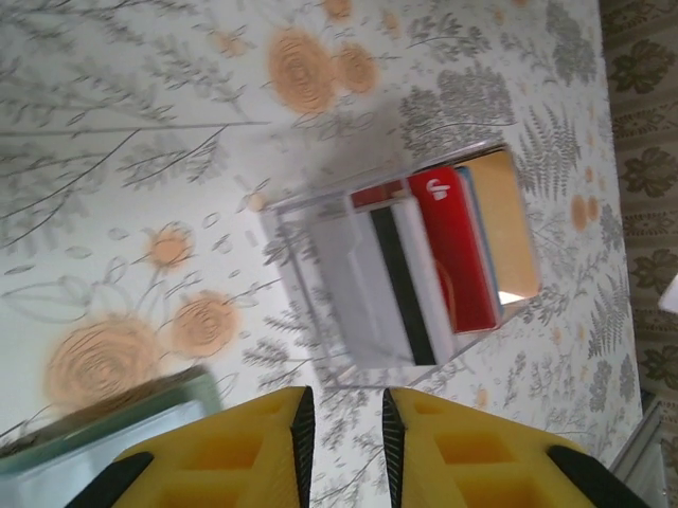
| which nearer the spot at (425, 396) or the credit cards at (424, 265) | the spot at (425, 396) |
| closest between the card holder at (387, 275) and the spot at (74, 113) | the spot at (74, 113) |
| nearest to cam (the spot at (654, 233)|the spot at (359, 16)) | the spot at (359, 16) |
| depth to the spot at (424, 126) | 28.9 cm |
